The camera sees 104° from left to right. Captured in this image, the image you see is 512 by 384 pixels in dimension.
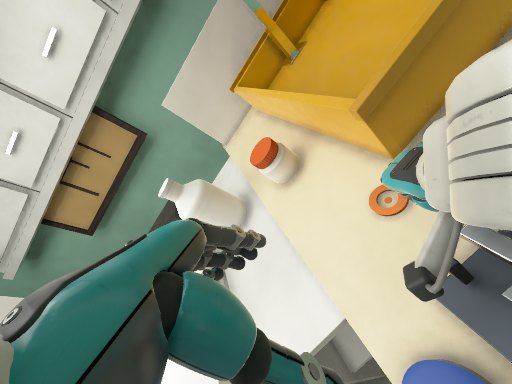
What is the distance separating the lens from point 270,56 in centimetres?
104.6

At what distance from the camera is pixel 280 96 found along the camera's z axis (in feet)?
1.971

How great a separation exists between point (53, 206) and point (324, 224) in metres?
2.358

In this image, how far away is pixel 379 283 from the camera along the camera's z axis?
0.362 metres

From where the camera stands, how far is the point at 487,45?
1.218ft

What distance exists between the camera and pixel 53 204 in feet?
5.815

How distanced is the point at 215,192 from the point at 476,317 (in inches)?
28.05

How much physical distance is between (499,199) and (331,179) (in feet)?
1.640

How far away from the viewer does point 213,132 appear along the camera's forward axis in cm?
125.0

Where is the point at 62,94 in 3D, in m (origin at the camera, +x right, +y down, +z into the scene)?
(-1.328, -0.669, 1.367)

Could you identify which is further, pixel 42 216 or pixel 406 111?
pixel 42 216

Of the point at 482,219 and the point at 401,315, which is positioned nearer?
the point at 482,219

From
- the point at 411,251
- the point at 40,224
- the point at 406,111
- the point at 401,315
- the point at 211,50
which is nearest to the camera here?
the point at 401,315

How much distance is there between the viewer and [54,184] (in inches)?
63.61

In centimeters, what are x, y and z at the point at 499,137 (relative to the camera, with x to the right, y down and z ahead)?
(7.5, -1.7, 6.1)

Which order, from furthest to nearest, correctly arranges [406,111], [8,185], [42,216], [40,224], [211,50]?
[40,224]
[42,216]
[8,185]
[211,50]
[406,111]

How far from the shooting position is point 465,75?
71 millimetres

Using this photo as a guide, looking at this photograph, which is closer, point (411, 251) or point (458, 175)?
point (458, 175)

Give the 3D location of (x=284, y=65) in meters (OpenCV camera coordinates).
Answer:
(0.152, -0.676, 1.065)

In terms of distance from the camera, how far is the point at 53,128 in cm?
143.4

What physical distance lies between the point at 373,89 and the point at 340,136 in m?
0.234

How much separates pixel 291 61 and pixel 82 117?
1.546 metres

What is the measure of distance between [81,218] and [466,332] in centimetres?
254.8
